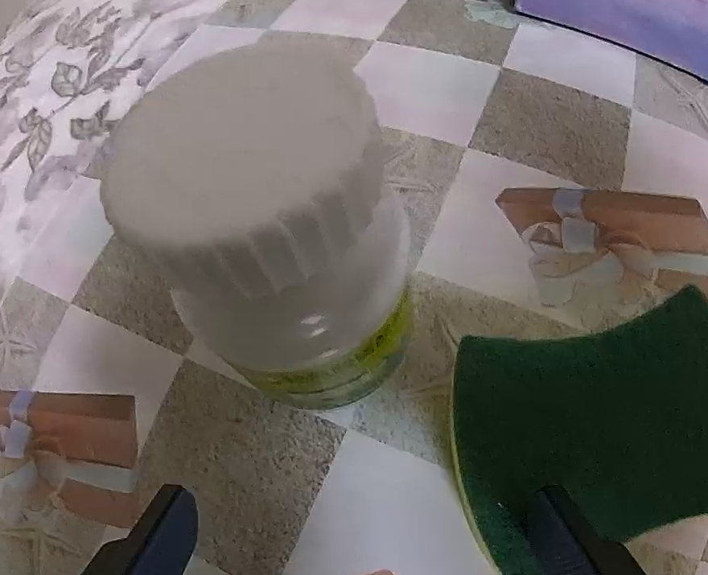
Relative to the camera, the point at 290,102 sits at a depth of 8.0 centimetres.
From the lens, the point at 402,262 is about 11.1 centimetres away.
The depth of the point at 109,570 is 7.2 centimetres.
